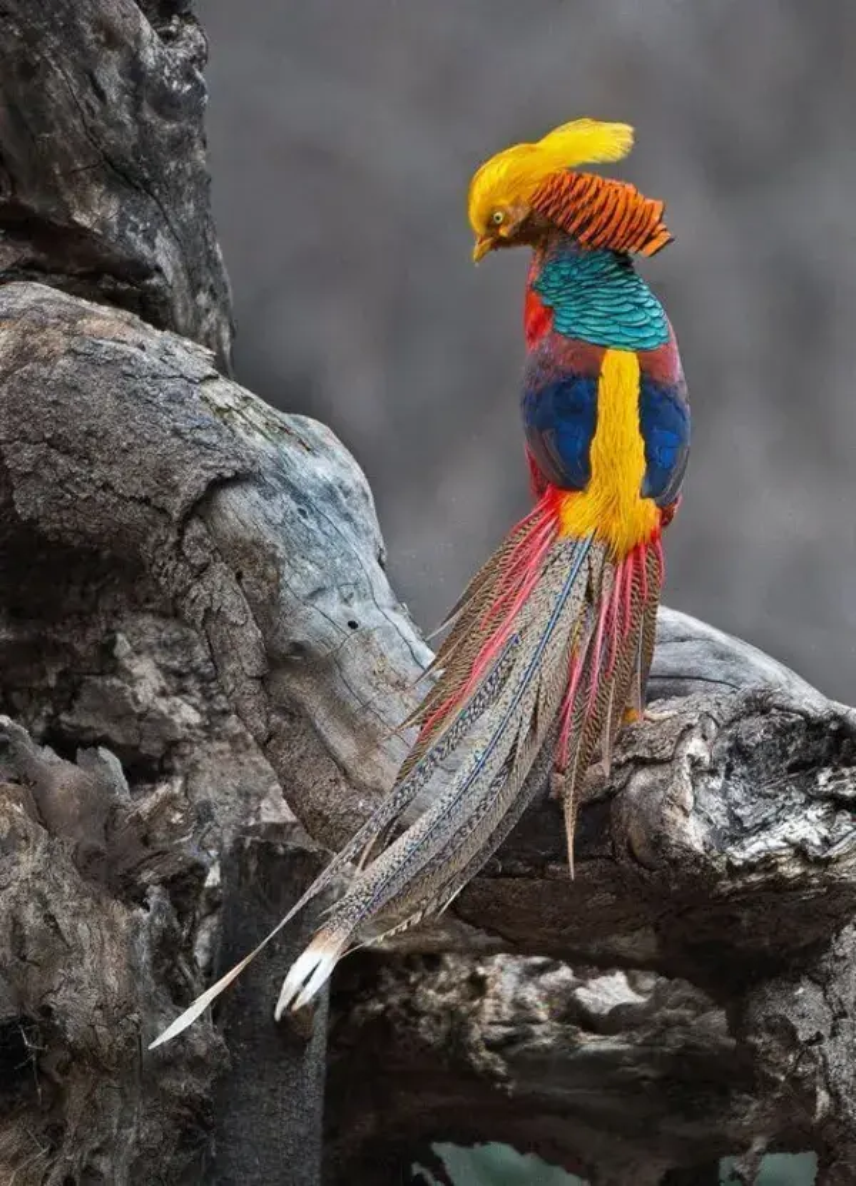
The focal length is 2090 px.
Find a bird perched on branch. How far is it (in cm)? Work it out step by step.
Pixel: (547, 570)
Opposite edges: (297, 1005), (632, 134)
Apparent span = √((632 − 297)² + (1005 − 134)²) = 933 px
Real span ≈ 62.0 cm
Distance from the camera = focal length × real span / apparent span = 2090 × 62.0 / 933 = 138.9 cm
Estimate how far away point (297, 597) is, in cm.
142.1
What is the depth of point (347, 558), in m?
1.463
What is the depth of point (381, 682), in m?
1.413
